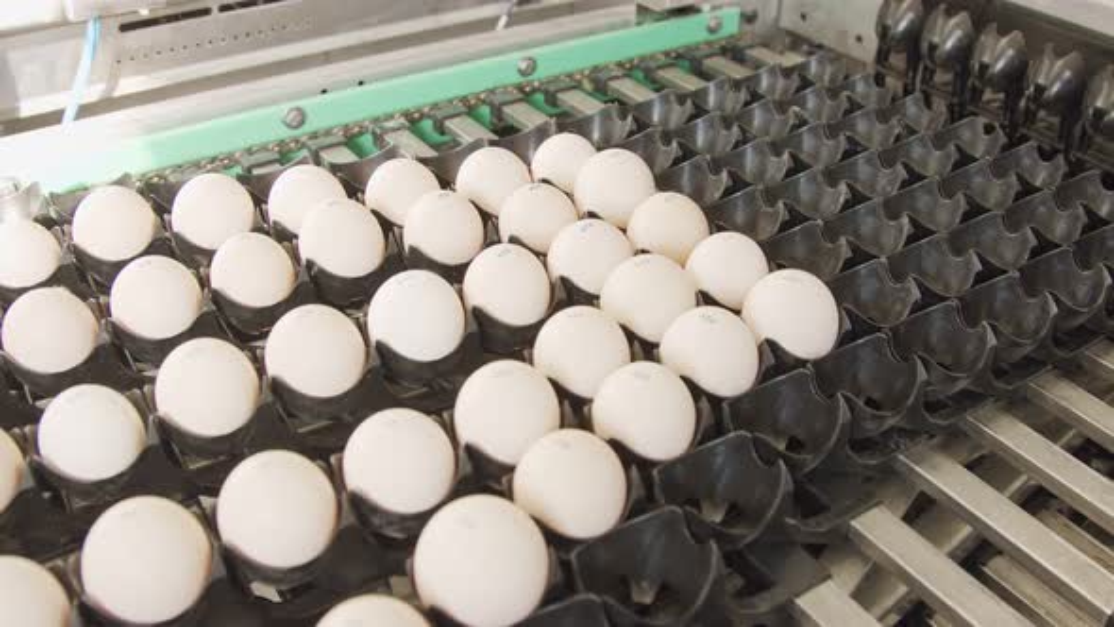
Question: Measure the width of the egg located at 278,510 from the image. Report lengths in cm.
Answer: For the egg located at 278,510, the width is 4.4 centimeters.

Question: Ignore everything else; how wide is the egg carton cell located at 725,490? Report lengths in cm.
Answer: The egg carton cell located at 725,490 is approximately 5.2 centimeters in width.

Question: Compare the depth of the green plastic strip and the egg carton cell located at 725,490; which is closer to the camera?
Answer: From the camera's viewpoint, the closer of the green plastic strip and the egg carton cell located at 725,490 is the egg carton cell.

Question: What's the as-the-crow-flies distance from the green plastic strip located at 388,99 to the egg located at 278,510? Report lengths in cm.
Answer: The vector from the green plastic strip located at 388,99 to the egg located at 278,510 has a length of 34.4 centimeters.

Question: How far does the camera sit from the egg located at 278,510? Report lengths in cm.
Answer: Measured from the camera, the egg located at 278,510 is 56.4 centimeters away.

